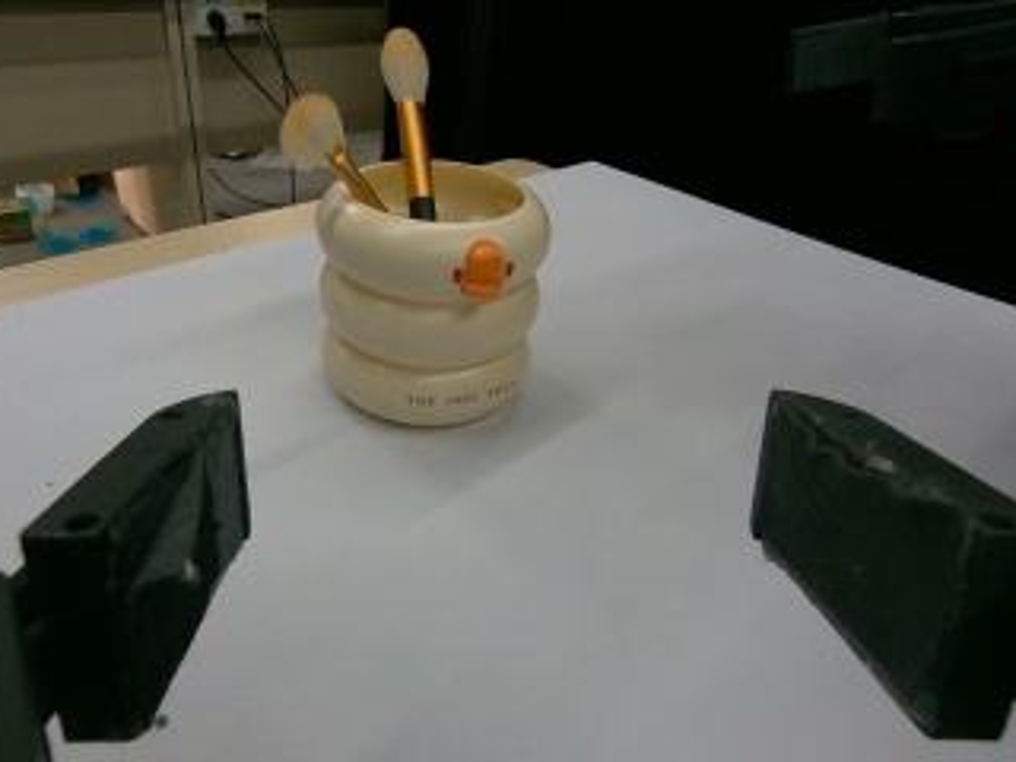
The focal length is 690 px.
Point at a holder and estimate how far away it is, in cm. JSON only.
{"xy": [433, 293], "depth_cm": 27.7}
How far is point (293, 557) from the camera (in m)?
0.257
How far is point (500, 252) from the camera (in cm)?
27.1
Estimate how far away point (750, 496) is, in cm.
30.3
